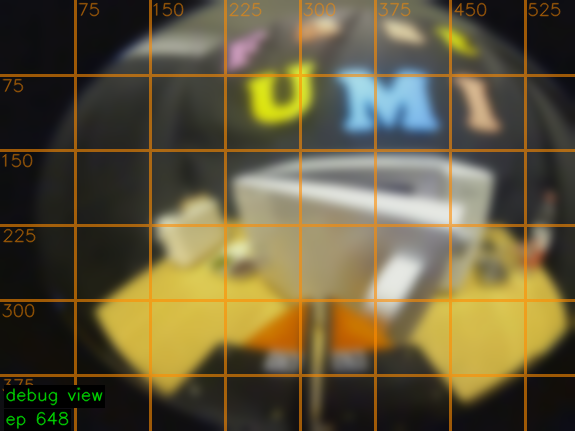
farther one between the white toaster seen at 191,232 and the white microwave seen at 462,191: white toaster
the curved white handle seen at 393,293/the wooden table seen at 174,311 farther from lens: wooden table
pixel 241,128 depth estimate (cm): 77.0
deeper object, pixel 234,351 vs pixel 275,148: pixel 275,148
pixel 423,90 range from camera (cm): 42.7
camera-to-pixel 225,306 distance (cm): 35.5
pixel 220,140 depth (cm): 82.0
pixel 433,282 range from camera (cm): 8.8
